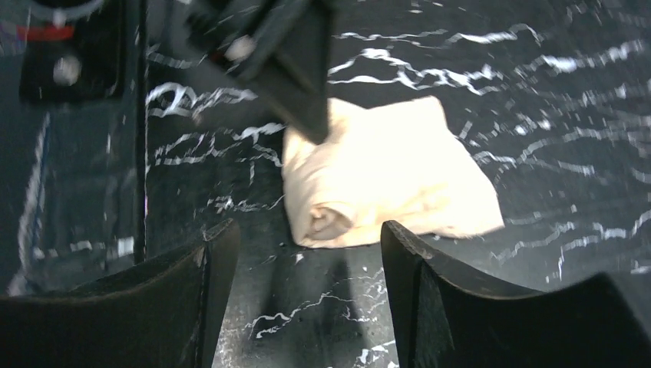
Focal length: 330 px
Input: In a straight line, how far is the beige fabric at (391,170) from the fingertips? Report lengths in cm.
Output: 9.2 cm.
